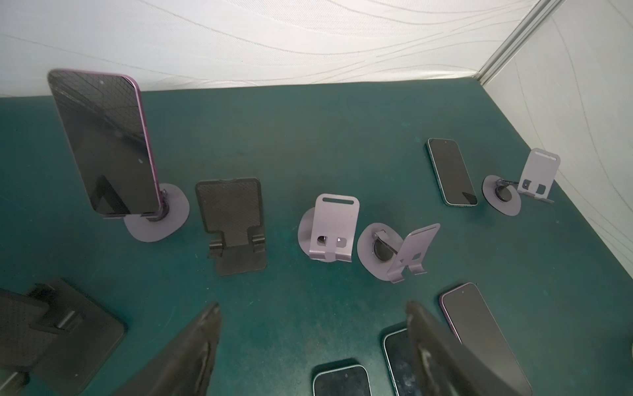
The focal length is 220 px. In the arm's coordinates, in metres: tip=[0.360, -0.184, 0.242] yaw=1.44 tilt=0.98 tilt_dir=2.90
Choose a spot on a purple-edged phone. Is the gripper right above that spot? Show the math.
Purple-edged phone: at (106, 137)
Going straight down, the gripper lands at: (282, 321)
Gap right in the image ≈ -0.196 m
Gap up in the image ≈ 0.157 m
Image right, in the arm's axes = (cos(yaw), sin(yaw)) = (cos(1.44), sin(1.44)) = (0.130, 0.991)
Image up, in the arm's axes = (-sin(yaw), cos(yaw)) = (-0.991, 0.130)
Move = gap right × image right + gap up × image up = -0.196 × (0.130, 0.991) + 0.157 × (-0.991, 0.130) = (-0.181, -0.174) m
Goal = tip + move = (0.360, -0.184) + (-0.181, -0.174) = (0.179, -0.358) m
Length of the move = √((-0.181)² + (-0.174)²) = 0.251 m
Lined up (within 0.02 m)? 0.251 ≥ 0.02, so no
